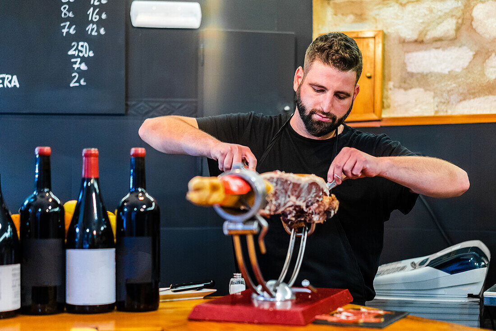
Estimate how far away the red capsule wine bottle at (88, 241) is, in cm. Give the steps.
Endpoints: (91, 147), (90, 313)
Actual size ≈ 34.1 cm
Size in the image = sqrt((91 - 90)^2 + (313 - 147)^2) = 166 px
Focal length ≈ 490 px
Depth = focal length * actual size / size in the image = 490 * 34.1 / 166 = 100.7 cm
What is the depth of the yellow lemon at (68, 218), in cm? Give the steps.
Endpoints: (76, 200), (66, 236)
Actual size ≈ 8.5 cm
Size in the image = sqrt((76 - 66)^2 + (236 - 200)^2) = 37 px
Depth = focal length * actual size / size in the image = 490 * 8.5 / 37 = 112.6 cm
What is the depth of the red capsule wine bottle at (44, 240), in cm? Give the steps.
Endpoints: (42, 146), (41, 314)
Actual size ≈ 34.8 cm
Size in the image = sqrt((42 - 41)^2 + (314 - 146)^2) = 168 px
Depth = focal length * actual size / size in the image = 490 * 34.8 / 168 = 101.5 cm
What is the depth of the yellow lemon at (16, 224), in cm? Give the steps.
Endpoints: (18, 213), (18, 238)
Actual size ≈ 5.5 cm
Size in the image = 238 - 213 = 25 px
Depth = focal length * actual size / size in the image = 490 * 5.5 / 25 = 107.8 cm
